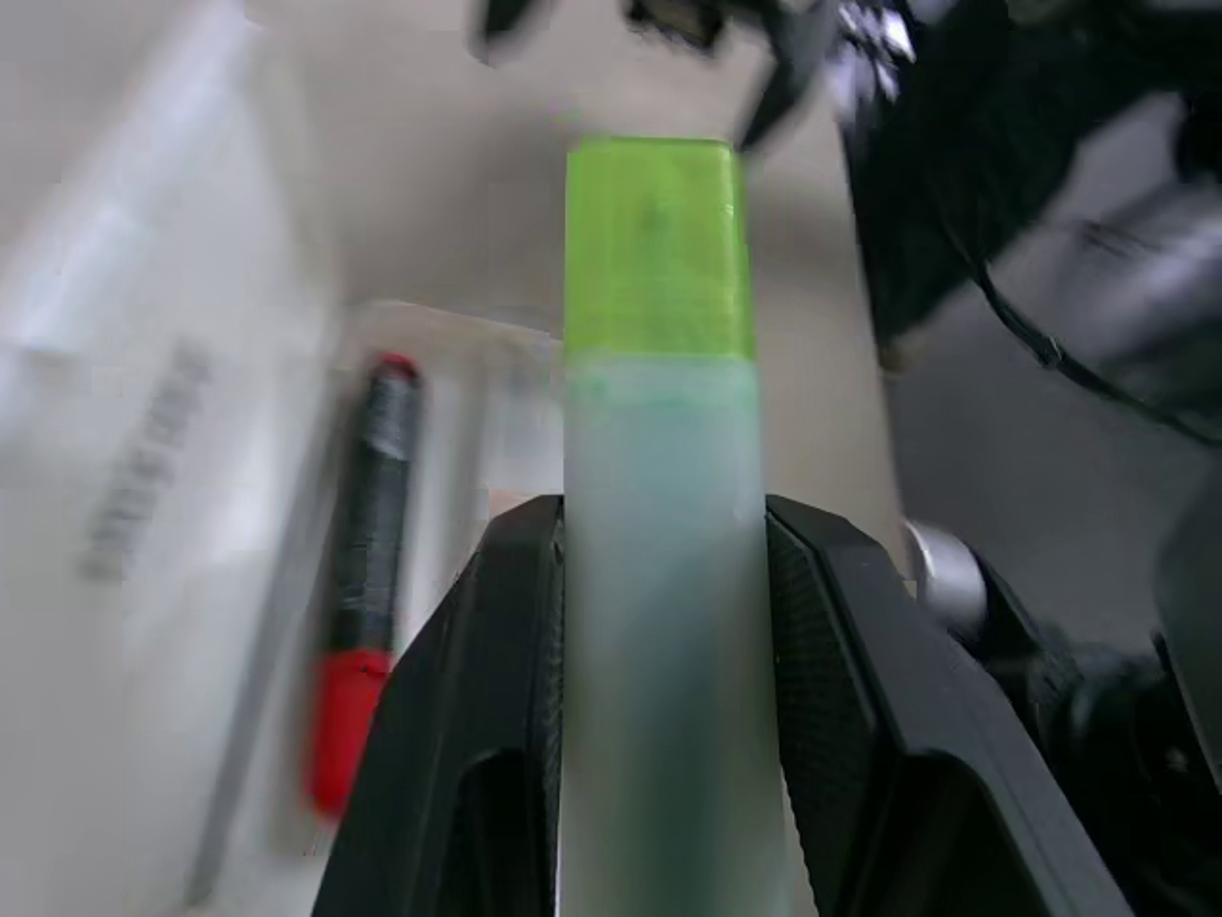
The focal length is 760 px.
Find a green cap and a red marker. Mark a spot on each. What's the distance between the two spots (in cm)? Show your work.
Green cap: at (655, 247), depth: about 9.4 cm
Red marker: at (358, 660), depth: about 18.3 cm
Difference across the image: about 10.1 cm
Depth difference = 18.3 - 9.4 = 8.9 cm
Straight-line distance = sqrt(difference across the image^2 + depth difference^2) = sqrt(10.1^2 + 8.9^2) = 13.5 cm
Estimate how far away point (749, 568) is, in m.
0.084
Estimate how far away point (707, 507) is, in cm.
8.5
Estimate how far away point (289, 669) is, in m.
0.187
